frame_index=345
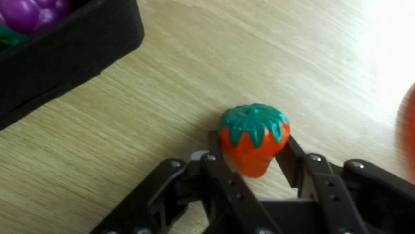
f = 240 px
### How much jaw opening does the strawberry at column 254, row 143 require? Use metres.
~0.042 m

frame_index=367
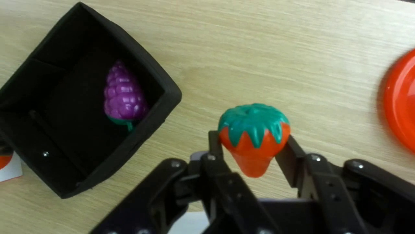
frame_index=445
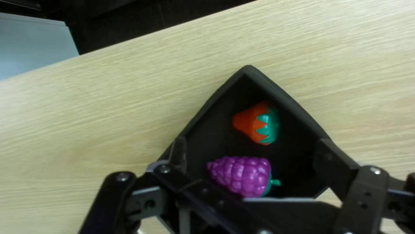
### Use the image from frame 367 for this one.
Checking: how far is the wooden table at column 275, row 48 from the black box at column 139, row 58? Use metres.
~0.155 m

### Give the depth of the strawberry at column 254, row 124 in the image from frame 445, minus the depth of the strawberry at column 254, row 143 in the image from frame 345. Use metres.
0.109 m

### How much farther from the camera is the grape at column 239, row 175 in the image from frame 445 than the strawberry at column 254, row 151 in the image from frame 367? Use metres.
0.119 m

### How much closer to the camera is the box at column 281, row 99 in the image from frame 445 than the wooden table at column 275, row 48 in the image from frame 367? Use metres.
0.048 m

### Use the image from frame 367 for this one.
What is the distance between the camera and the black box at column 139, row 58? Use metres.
~0.239 m

